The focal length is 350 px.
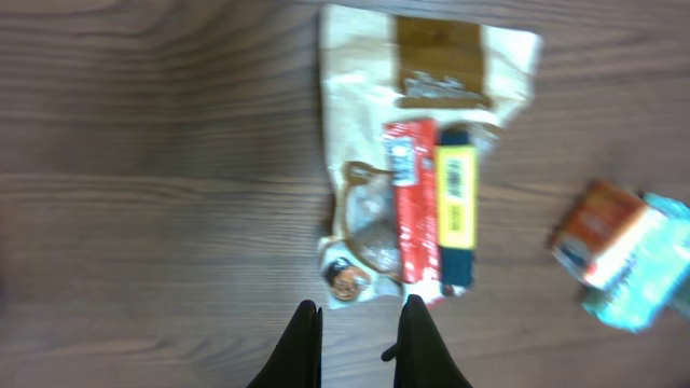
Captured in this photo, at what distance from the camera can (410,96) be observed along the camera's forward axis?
0.719 ft

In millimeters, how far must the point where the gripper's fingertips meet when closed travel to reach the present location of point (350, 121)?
154

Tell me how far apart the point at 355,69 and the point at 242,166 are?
0.114 metres

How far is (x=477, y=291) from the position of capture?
337mm

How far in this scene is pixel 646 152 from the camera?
0.963 ft

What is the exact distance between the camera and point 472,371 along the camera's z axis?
0.381 meters

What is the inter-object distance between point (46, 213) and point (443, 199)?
0.980 feet

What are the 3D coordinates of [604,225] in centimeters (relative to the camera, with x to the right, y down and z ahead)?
(20.7, 2.5, 27.8)

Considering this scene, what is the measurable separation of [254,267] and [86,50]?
0.647 ft

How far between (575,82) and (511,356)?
28.4 centimetres

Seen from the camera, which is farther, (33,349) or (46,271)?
(33,349)

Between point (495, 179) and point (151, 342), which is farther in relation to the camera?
point (151, 342)

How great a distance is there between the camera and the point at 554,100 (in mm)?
269

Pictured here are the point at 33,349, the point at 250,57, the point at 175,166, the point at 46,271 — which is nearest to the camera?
the point at 250,57

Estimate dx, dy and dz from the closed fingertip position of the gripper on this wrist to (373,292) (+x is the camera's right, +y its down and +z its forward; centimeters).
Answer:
(2.4, 4.7, 19.5)

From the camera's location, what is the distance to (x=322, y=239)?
271mm

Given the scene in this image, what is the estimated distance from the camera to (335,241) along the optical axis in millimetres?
271

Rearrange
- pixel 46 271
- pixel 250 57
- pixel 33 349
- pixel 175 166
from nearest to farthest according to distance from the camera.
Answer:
pixel 250 57, pixel 175 166, pixel 46 271, pixel 33 349

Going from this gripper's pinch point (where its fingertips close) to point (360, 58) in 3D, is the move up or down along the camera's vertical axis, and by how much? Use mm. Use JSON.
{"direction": "up", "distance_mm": 117}

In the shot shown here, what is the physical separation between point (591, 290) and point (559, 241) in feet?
0.256

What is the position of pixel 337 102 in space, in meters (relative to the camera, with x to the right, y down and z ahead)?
(-0.005, -0.058, 0.220)

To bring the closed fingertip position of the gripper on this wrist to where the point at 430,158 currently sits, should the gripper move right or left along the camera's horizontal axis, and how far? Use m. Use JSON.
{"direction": "right", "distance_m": 0.058}

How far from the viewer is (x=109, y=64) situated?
0.231m

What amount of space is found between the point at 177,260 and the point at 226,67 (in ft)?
0.536

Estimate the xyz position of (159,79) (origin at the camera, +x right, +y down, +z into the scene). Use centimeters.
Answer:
(-12.7, -7.9, 23.7)

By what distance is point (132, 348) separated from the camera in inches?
12.77
